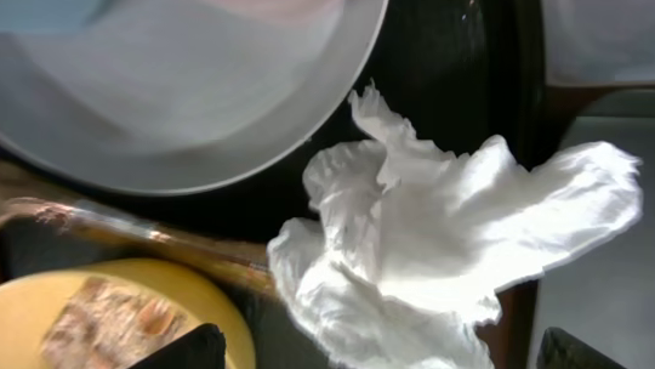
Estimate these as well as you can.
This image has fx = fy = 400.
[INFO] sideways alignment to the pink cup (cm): left by 4
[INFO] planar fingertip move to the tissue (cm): right by 2, up by 1
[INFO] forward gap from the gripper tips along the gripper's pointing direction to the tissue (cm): 4
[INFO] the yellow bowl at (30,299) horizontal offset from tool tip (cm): left by 14
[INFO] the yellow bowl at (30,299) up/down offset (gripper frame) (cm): down by 3
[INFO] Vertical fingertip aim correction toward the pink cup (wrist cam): up
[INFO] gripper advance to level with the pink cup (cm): 11
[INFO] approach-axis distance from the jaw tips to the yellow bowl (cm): 5
